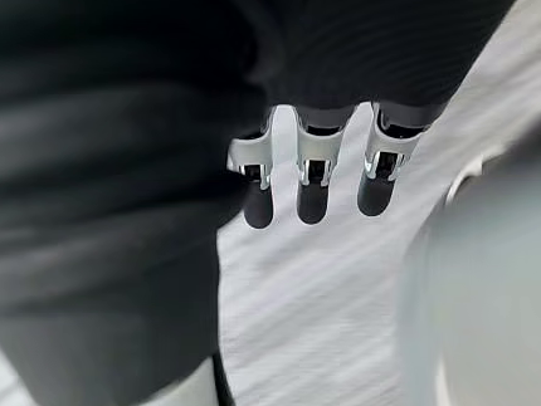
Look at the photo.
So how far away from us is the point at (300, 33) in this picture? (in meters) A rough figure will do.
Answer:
0.07
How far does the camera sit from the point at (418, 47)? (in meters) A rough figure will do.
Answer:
0.08
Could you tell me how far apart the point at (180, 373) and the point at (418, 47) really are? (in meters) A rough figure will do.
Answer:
0.07
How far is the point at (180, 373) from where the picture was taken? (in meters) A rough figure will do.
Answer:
0.06
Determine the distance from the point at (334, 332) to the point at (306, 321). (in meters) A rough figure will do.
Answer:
0.05
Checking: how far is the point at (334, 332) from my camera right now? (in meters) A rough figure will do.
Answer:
0.62
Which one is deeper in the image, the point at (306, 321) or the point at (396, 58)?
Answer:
point at (306, 321)
